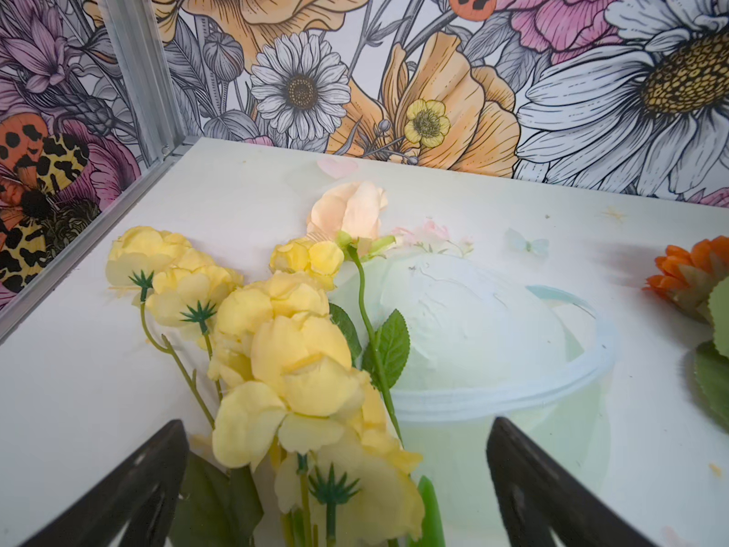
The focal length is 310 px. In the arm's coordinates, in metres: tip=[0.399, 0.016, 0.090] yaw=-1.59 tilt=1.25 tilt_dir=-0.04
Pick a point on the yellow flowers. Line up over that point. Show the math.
Yellow flowers: pixel (292, 360)
Where the gripper would land: (336, 462)
Offset right in the picture ≈ -0.017 m
Offset up in the picture ≈ 0.022 m
Picture right, in the arm's axes = (cos(yaw), sin(yaw)) = (cos(-1.59), sin(-1.59)) = (-0.019, -1.000)
Picture up, in the arm's axes = (-sin(yaw), cos(yaw)) = (1.000, -0.019)
Move = offset right × picture right + offset up × picture up = -0.017 × (-0.019, -1.000) + 0.022 × (1.000, -0.019) = (0.022, 0.017) m
New position = tip + move = (0.399, 0.016) + (0.022, 0.017) = (0.421, 0.033) m
Length of the move = √(0.022² + 0.017²) = 0.028 m
Lined up before the move (within 0.02 m)? 0.028 ≥ 0.02, so no
